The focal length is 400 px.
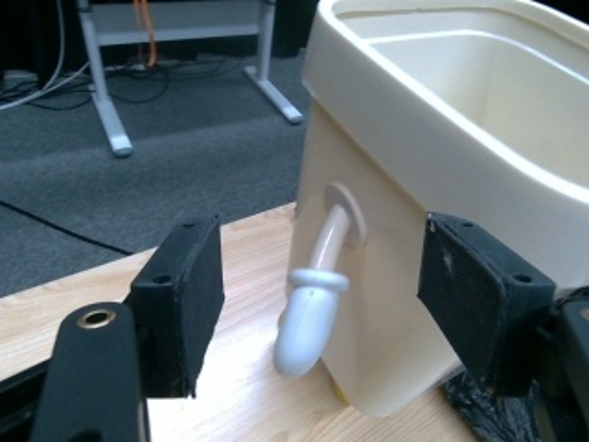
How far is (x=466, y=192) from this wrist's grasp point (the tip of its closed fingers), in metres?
0.049

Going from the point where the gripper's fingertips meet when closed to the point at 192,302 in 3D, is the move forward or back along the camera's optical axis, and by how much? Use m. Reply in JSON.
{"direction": "back", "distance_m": 0.036}

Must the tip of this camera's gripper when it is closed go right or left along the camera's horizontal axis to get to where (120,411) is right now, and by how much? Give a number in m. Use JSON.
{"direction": "left", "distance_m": 0.028}

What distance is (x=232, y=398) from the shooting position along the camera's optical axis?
0.351m

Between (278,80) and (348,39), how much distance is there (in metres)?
1.986

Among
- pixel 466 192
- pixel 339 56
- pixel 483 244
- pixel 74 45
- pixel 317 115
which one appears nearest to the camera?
pixel 483 244

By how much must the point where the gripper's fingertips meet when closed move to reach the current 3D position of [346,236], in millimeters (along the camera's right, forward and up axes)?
(20, 93, 0)

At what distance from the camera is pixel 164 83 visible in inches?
72.58

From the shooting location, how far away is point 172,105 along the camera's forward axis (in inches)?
68.14

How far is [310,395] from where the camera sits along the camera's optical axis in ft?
1.196

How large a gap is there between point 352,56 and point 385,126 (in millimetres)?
33

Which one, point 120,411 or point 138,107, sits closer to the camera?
point 120,411

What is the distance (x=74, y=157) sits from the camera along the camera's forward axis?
55.67 inches

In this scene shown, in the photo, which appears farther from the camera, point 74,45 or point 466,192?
point 74,45

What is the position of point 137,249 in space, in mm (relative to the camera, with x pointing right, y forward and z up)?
(-473, 1186, -85)

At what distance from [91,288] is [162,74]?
1.730m

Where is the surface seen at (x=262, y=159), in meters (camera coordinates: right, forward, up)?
(-0.127, 1.569, 0.242)

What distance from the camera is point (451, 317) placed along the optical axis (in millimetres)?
88

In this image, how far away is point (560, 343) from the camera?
6.5 centimetres

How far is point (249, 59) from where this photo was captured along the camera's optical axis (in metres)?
2.131

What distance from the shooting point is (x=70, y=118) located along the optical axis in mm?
1560

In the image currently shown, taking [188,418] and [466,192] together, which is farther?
[188,418]

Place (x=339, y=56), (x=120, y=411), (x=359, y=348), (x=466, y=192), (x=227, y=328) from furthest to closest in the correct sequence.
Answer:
(x=227, y=328) → (x=359, y=348) → (x=339, y=56) → (x=466, y=192) → (x=120, y=411)

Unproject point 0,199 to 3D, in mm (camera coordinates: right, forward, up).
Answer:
(-927, 1228, 67)

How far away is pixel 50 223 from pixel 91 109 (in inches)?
25.00

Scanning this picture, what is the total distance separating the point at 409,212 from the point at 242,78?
1.973m

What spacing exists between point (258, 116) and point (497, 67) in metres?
1.575
